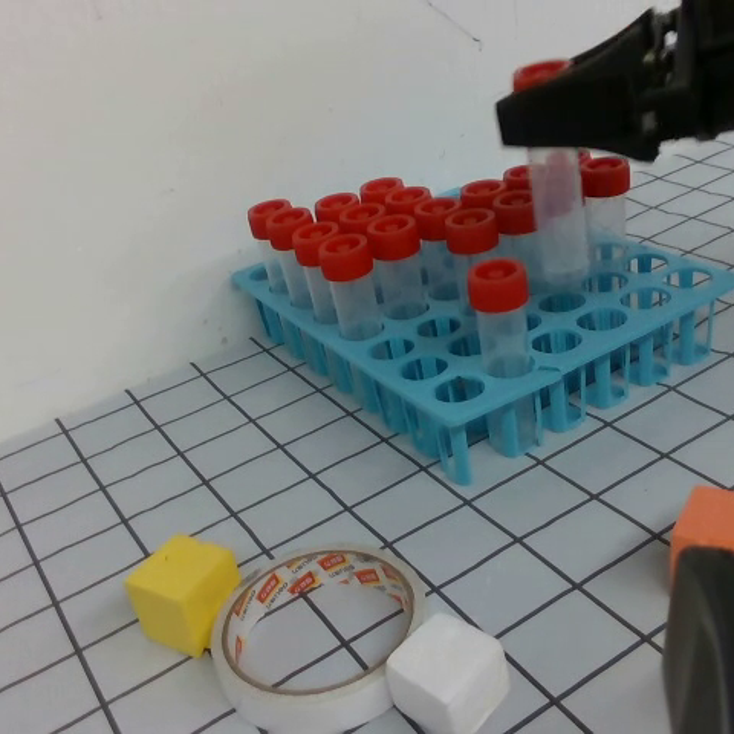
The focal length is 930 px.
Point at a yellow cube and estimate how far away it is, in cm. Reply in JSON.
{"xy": [179, 589], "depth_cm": 39.7}
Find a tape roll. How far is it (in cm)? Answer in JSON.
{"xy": [332, 710], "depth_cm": 35.6}
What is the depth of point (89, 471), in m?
0.56
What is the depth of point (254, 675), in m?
0.39
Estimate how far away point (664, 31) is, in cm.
39.8
